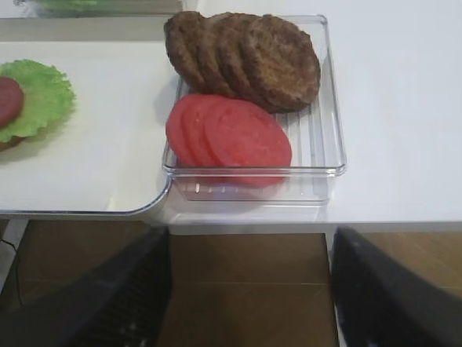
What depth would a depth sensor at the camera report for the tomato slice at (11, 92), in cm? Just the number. 35.0
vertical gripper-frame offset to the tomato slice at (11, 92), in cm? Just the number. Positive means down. -1.0
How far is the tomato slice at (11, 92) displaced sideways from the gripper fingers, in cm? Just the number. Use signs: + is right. -21.7
